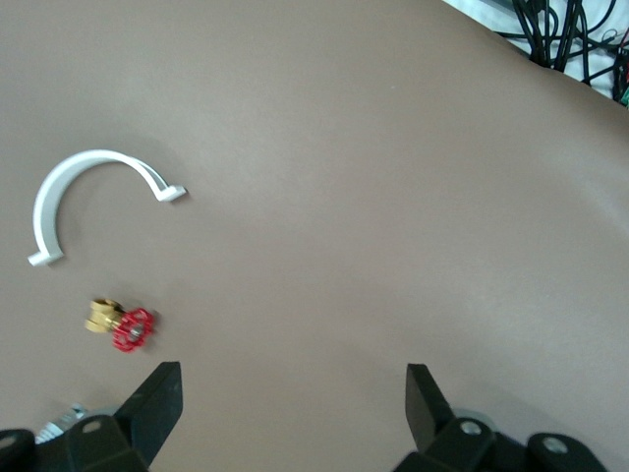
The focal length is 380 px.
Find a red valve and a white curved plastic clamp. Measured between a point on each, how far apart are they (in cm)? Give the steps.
Red valve: at (134, 328), depth: about 42.7 cm
White curved plastic clamp: at (69, 169), depth: about 44.5 cm
Offset across the image: about 20.2 cm
Depth offset = 44.5 - 42.7 = 1.8 cm
Distance = sqrt(offset across the image^2 + depth offset^2) = sqrt(20.2^2 + 1.8^2) = 20.3 cm
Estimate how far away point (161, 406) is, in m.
0.132
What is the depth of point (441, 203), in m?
0.441
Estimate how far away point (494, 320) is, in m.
0.440
